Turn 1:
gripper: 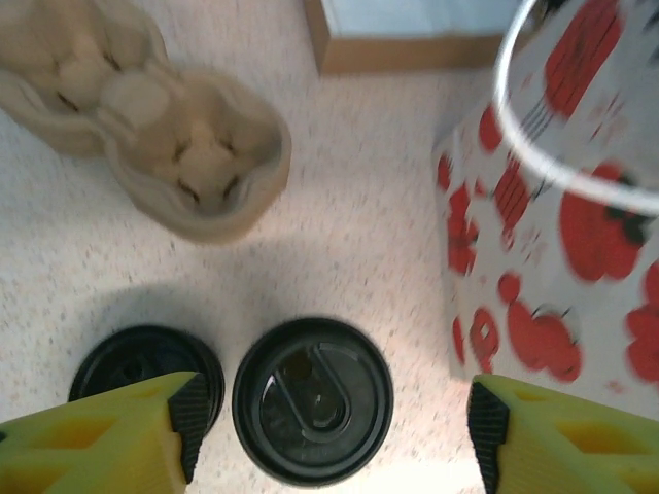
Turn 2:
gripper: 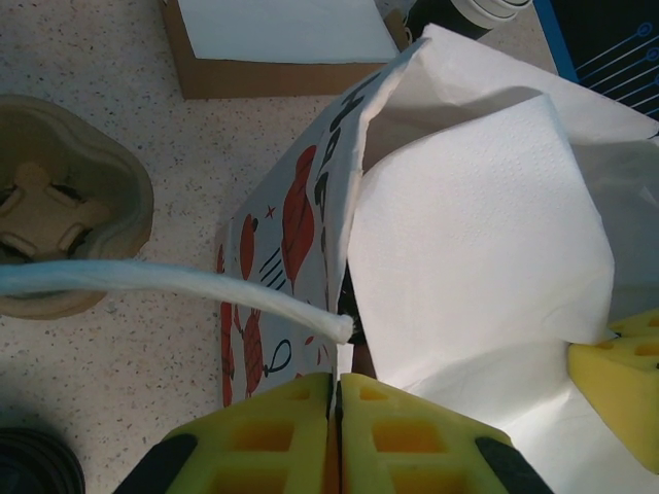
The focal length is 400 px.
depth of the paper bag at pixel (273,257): 14 centimetres.
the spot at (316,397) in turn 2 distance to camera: 8 centimetres.
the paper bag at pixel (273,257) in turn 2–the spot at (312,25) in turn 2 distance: 29 centimetres.
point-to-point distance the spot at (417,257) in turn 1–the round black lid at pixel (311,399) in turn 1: 19 centimetres.
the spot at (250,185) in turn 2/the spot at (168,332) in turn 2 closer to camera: The spot at (168,332) in turn 2.
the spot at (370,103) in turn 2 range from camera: 9 centimetres.
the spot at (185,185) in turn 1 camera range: 29 centimetres.
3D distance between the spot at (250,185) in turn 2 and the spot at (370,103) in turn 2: 27 centimetres.
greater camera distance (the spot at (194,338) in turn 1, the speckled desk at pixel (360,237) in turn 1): The speckled desk at pixel (360,237) in turn 1.
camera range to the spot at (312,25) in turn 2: 35 centimetres.
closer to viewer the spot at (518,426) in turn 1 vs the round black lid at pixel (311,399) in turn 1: The spot at (518,426) in turn 1.
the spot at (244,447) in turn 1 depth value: 20 centimetres.
